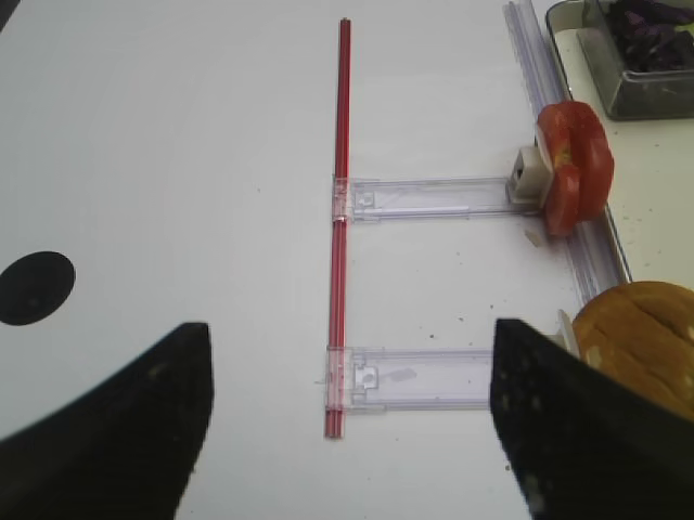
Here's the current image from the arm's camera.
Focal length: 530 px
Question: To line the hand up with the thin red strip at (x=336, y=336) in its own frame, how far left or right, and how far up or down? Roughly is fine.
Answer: Left: 1 centimetre, down: 12 centimetres.

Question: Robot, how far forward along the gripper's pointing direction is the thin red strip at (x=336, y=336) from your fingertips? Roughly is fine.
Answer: 20 centimetres.

